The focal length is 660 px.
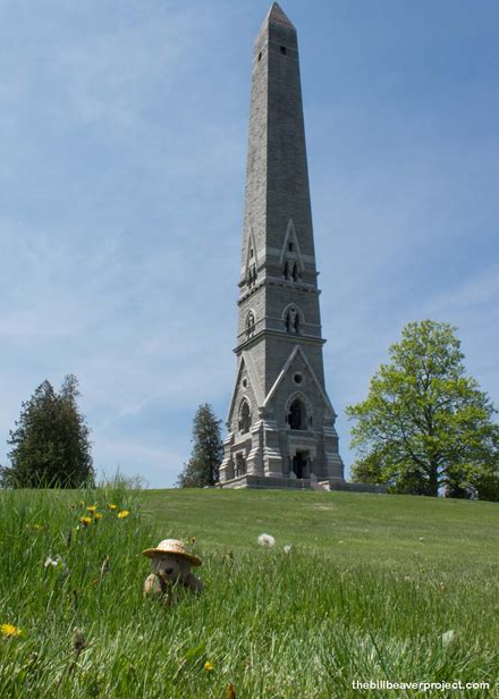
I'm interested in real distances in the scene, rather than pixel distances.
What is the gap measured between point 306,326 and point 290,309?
1.58 metres

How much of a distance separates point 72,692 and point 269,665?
904mm

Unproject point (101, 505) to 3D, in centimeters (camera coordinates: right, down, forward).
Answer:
(-131, 138, 585)

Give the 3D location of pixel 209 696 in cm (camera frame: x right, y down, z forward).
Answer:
(-14, 117, 223)

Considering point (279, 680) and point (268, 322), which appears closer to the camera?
point (279, 680)

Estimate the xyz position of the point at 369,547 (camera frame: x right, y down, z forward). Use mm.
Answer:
(2099, 3472, 11575)

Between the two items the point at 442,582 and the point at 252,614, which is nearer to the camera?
the point at 252,614

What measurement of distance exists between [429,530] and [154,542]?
1488 centimetres

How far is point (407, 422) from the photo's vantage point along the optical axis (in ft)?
152

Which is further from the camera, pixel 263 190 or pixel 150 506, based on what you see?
pixel 263 190

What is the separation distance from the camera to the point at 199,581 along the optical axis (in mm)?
4017

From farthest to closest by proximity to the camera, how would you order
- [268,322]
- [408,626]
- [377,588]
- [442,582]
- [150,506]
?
[268,322]
[150,506]
[442,582]
[377,588]
[408,626]

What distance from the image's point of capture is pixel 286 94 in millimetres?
47932

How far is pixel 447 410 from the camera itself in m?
45.7

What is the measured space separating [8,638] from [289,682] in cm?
107

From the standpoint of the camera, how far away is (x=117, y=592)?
3836 mm

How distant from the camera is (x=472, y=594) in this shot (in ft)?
17.5

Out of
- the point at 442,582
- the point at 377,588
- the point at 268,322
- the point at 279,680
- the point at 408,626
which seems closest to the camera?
the point at 279,680

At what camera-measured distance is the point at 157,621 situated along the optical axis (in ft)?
10.1

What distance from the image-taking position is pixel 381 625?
369 centimetres

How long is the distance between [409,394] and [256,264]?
552 inches

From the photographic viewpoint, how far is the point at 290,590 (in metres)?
4.29

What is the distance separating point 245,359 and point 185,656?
140 feet
